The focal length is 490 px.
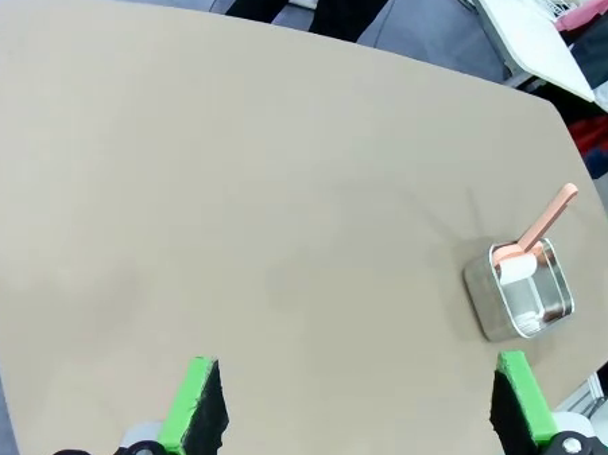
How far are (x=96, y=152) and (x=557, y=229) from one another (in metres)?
0.77

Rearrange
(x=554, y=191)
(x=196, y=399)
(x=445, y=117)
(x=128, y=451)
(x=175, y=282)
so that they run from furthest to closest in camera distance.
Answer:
1. (x=554, y=191)
2. (x=445, y=117)
3. (x=175, y=282)
4. (x=196, y=399)
5. (x=128, y=451)

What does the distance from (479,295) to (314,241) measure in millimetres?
231

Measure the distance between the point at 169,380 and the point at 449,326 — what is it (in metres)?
0.34

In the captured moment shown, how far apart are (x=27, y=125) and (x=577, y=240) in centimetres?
91.8

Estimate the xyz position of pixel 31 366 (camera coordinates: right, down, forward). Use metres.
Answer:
(-0.200, 0.099, 0.308)

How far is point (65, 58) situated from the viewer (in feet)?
1.38

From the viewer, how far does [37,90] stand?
1.292 ft

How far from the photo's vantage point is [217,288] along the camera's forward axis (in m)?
0.42

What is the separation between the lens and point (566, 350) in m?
0.68

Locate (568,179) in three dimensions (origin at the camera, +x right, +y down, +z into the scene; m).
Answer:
(0.571, -0.106, 0.952)

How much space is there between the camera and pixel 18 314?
1.043 feet

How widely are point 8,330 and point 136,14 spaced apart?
1.187 ft

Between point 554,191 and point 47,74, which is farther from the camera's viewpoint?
point 554,191

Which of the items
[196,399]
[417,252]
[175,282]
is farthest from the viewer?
[417,252]

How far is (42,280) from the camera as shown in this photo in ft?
1.11

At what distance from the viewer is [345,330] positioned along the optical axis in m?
0.47

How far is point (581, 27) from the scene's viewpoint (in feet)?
5.29

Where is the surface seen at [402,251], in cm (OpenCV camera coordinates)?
(11.4, 2.8, 56.2)

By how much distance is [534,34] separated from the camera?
4.402 ft

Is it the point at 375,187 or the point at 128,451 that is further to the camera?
the point at 375,187

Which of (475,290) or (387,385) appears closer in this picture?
(387,385)

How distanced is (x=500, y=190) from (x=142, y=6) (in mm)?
596
